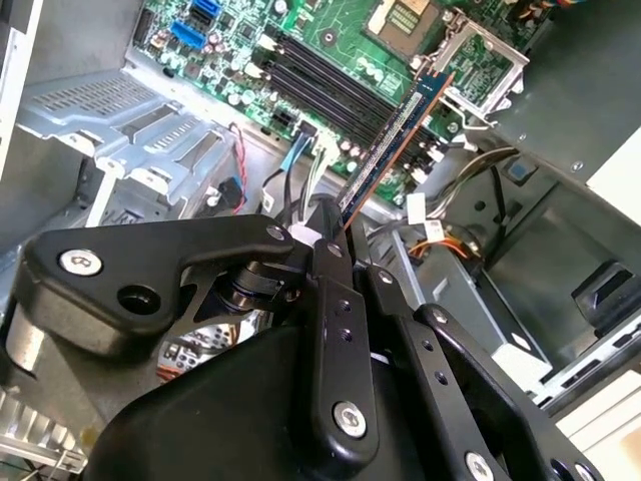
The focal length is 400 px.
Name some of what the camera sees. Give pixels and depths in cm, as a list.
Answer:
- ram [393, 143]: 13.9 cm

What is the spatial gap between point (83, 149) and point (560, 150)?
242 millimetres

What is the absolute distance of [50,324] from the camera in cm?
6.3

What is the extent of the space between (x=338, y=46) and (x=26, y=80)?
194 millimetres

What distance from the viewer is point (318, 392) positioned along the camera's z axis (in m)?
0.065

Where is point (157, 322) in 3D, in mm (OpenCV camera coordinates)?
(-27, 14, 65)

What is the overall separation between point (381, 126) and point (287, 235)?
220 millimetres

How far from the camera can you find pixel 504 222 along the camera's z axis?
36.0cm

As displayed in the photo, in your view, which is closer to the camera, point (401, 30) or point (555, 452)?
point (555, 452)

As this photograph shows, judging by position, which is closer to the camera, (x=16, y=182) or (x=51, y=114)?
(x=51, y=114)

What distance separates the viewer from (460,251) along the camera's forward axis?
320 mm

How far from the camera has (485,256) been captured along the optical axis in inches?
14.91

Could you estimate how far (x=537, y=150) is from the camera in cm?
23.3

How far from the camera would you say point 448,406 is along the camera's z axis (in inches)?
2.92

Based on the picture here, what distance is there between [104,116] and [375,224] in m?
0.231

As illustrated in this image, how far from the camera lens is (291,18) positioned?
10.95 inches

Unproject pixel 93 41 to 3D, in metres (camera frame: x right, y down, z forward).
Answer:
(-0.140, -0.123, 0.243)

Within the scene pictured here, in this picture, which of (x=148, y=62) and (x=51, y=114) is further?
(x=148, y=62)
